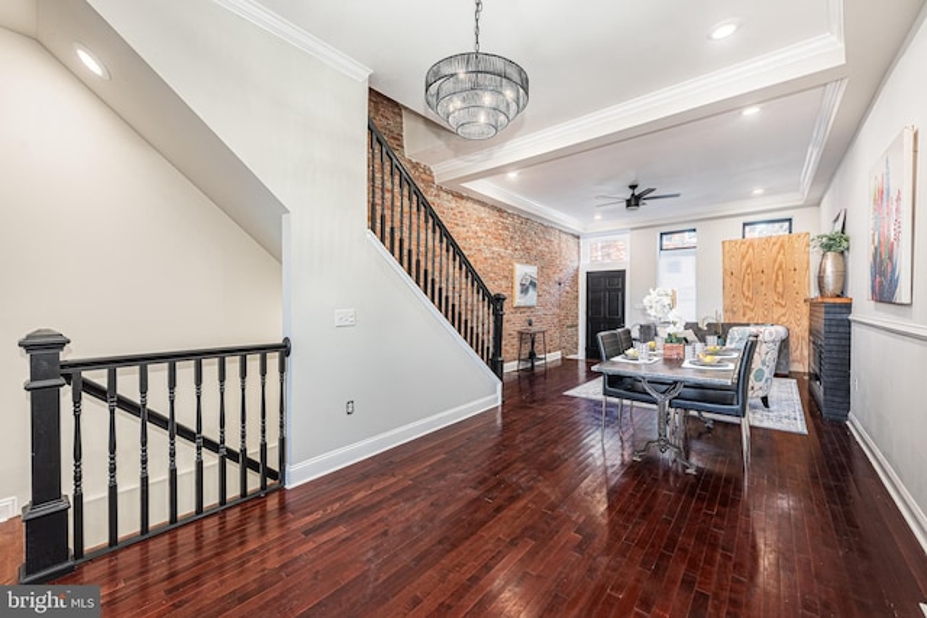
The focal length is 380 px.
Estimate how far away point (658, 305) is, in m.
3.404
